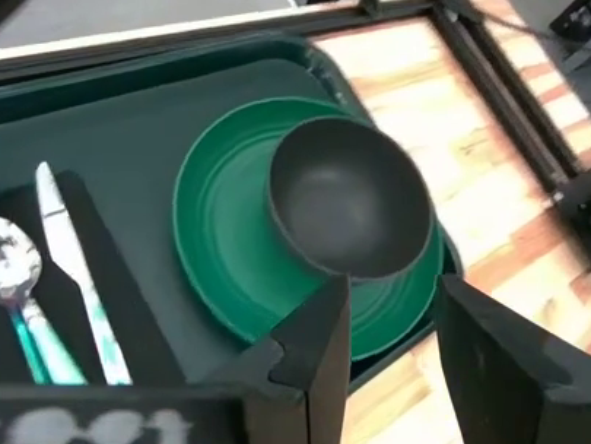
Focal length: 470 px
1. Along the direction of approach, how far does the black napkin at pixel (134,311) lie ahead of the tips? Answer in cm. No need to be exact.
23 cm.
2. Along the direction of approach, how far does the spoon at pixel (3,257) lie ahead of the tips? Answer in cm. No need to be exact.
21 cm.
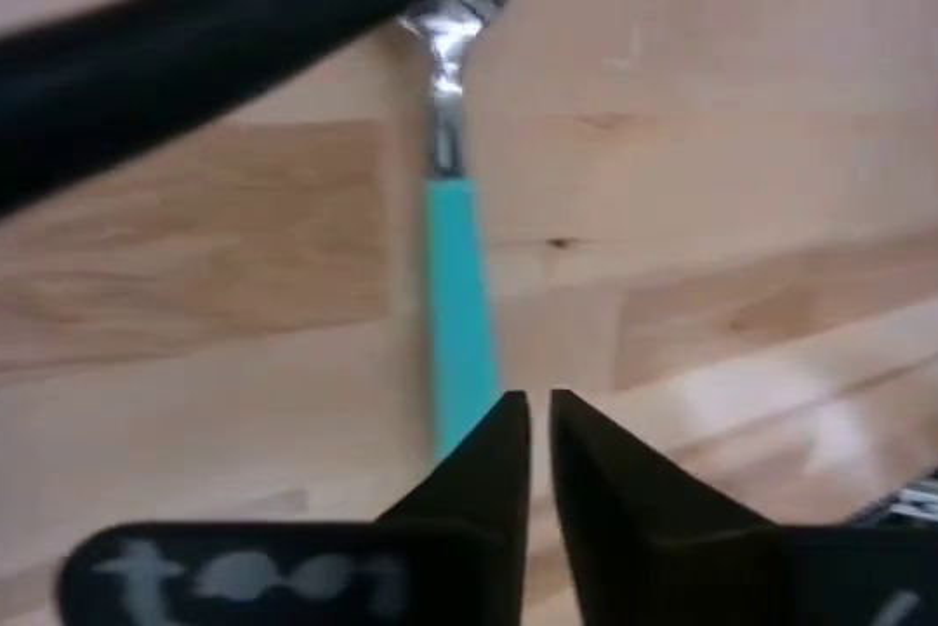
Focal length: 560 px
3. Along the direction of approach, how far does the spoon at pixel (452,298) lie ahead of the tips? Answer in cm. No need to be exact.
4 cm.
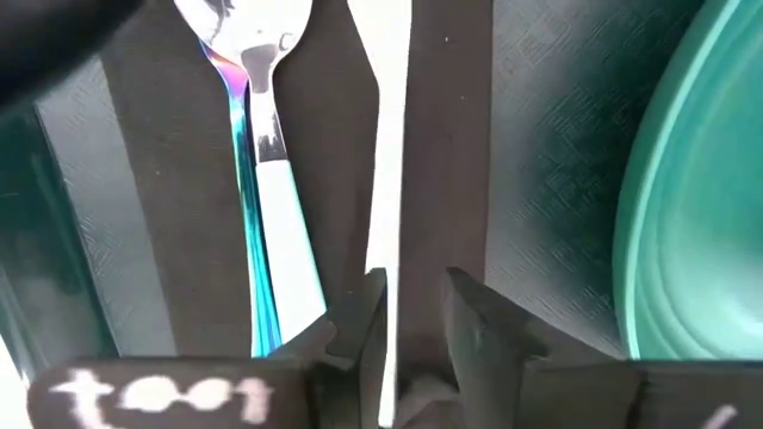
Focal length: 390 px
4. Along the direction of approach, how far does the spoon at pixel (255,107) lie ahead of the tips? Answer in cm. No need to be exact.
3 cm.
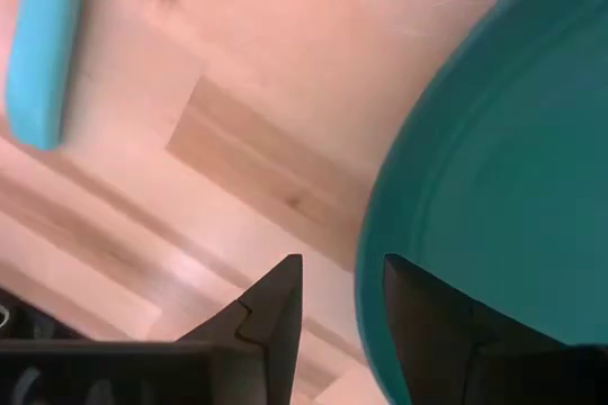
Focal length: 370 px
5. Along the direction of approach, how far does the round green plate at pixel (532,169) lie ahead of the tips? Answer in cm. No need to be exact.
3 cm.
